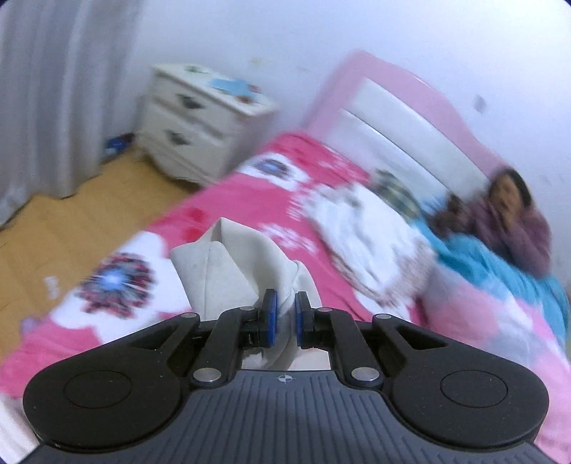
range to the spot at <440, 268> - 68.0cm.
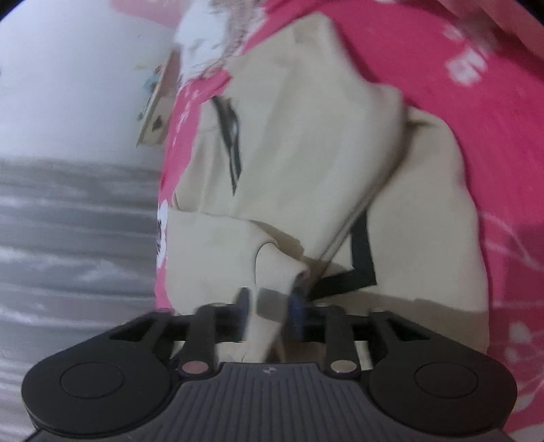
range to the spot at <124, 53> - 109.4cm.
